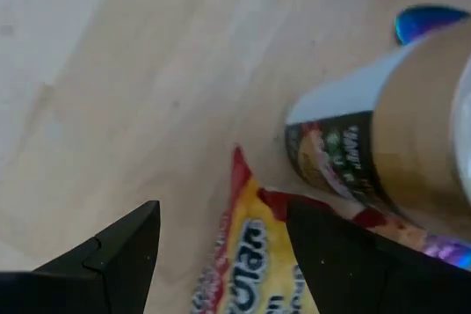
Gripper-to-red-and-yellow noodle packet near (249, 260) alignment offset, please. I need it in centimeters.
1.5 cm to the right, 3.3 cm down

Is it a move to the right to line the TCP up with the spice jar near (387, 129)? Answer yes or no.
Yes

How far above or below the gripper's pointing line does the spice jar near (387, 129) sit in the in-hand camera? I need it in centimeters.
3.6 cm up

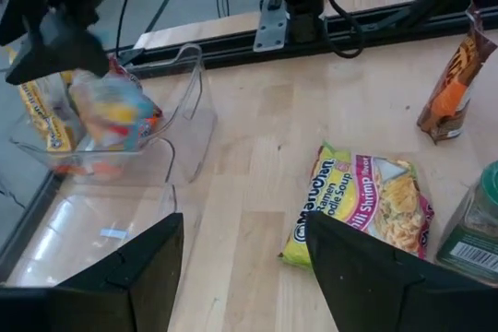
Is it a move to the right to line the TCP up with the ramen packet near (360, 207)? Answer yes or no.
Yes

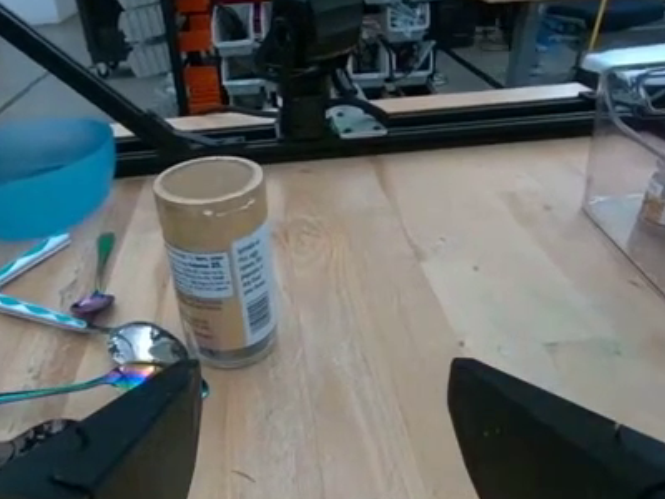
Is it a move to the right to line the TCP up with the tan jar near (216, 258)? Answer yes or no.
No

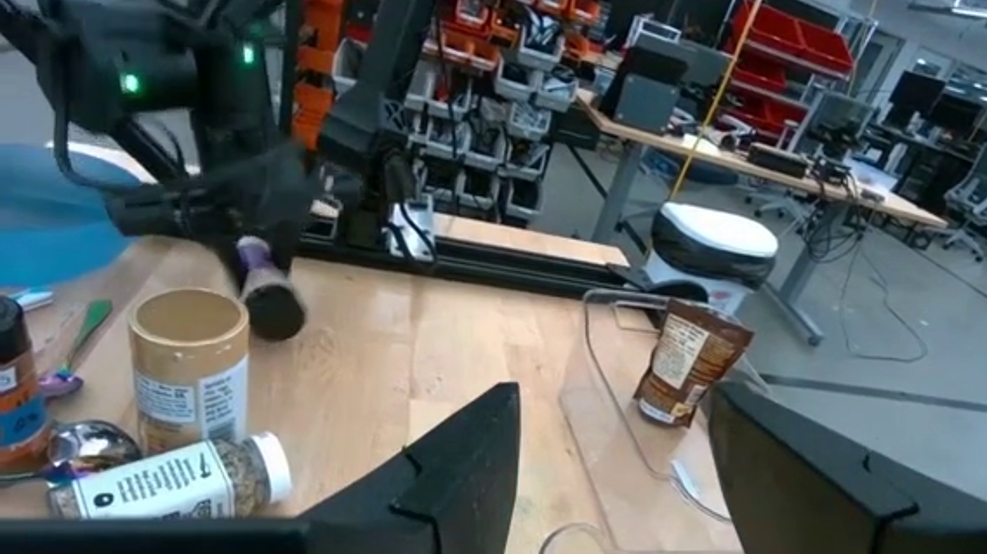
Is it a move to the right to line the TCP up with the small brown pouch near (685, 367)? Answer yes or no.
Yes

